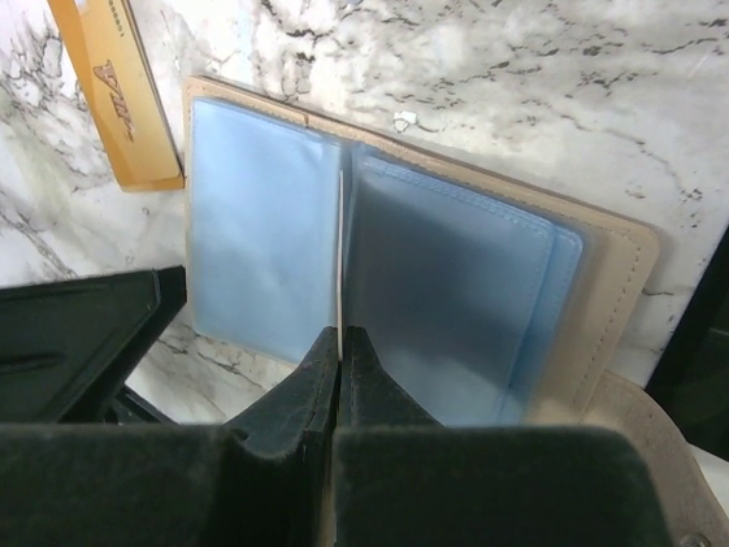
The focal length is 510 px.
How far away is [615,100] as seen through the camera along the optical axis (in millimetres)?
106

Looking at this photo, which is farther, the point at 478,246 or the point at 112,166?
the point at 112,166

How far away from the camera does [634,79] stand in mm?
103

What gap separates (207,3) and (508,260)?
0.127m

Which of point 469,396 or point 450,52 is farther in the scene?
point 469,396

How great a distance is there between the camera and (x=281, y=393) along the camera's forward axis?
94 mm

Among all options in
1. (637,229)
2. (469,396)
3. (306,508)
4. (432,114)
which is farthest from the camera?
(469,396)

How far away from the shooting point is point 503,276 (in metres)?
0.132

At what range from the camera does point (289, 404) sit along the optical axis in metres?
0.089

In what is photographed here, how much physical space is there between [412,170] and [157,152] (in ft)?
0.414

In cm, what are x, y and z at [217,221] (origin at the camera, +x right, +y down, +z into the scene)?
(-5.6, -2.0, 19.3)

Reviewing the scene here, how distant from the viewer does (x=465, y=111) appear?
5.00 inches

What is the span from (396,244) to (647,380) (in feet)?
0.244

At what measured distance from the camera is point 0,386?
0.510 ft

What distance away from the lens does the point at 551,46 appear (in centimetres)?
10.9

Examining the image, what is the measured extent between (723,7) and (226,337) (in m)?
0.196

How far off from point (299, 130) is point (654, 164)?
98 mm

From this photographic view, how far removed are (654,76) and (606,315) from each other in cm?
5.4

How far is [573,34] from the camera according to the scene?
0.106 m

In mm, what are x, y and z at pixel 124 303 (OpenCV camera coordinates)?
(-78, 10, 165)

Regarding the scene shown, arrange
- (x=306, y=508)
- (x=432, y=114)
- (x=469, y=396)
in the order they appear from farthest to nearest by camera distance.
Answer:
(x=469, y=396) > (x=432, y=114) > (x=306, y=508)

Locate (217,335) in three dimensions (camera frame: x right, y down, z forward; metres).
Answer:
(-0.064, 0.027, 0.224)

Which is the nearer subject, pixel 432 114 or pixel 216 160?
pixel 432 114
